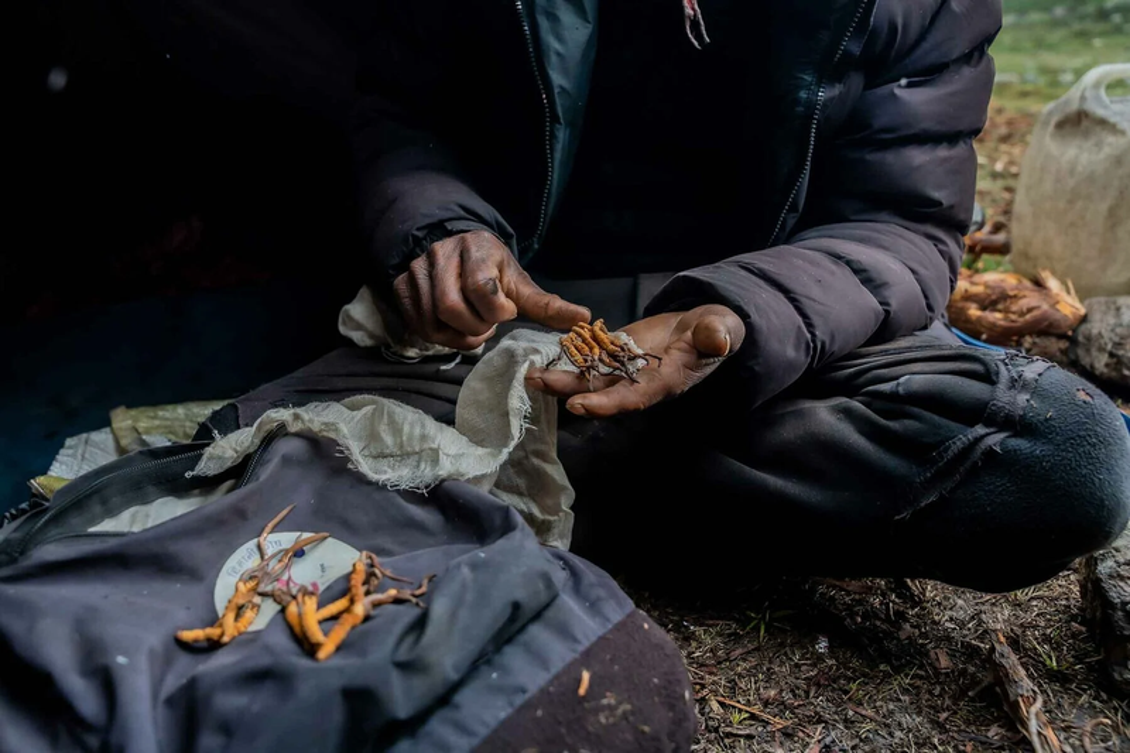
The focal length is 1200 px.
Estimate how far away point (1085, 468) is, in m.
0.832
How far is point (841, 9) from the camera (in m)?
0.970
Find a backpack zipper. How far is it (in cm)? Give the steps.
Pixel: (130, 472)
Opposite edges: (17, 548), (283, 430)
Size in pixels = sqrt((283 - 17)^2 + (548 - 430)^2) = 291 px
True size: about 21.2 cm
Distance = focal length * true size / size in pixels = 1200 * 21.2 / 291 = 87.4 cm
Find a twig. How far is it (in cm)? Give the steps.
Pixel: (1023, 698)
Opposite edges: (992, 636), (1048, 752)
Size in pixels = sqrt((1048 - 992)^2 + (752 - 636)^2) = 129 px
True size: about 9.4 cm
Distance = focal length * true size / size in pixels = 1200 * 9.4 / 129 = 87.4 cm
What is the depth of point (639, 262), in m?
1.172
